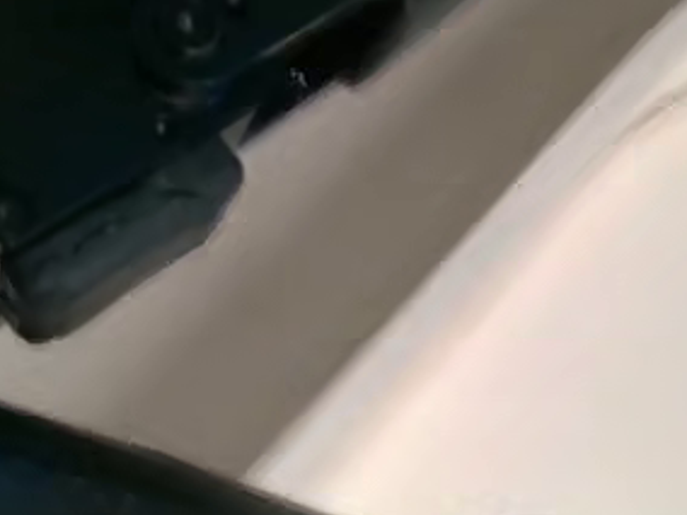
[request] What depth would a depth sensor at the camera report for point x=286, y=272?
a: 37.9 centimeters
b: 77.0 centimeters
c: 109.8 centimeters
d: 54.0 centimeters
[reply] b
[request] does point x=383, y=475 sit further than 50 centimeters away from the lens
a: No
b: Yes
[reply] b
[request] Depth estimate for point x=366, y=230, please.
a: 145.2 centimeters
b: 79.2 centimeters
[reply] b
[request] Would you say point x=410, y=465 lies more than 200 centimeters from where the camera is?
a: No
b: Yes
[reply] a
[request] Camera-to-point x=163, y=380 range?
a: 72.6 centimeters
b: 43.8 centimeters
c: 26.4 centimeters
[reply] a
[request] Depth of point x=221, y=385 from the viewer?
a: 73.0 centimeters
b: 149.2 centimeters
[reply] a
